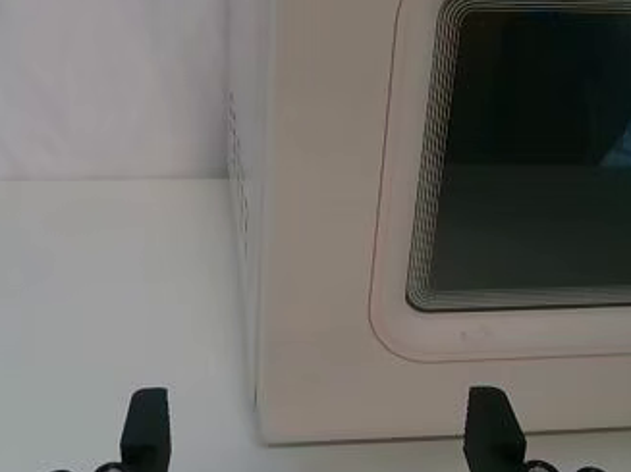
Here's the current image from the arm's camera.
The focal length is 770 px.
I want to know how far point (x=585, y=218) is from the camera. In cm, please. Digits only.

29

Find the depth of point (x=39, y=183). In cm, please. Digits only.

56

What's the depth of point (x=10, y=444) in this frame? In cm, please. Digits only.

33

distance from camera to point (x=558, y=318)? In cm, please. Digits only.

31

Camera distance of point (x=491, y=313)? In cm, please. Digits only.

30

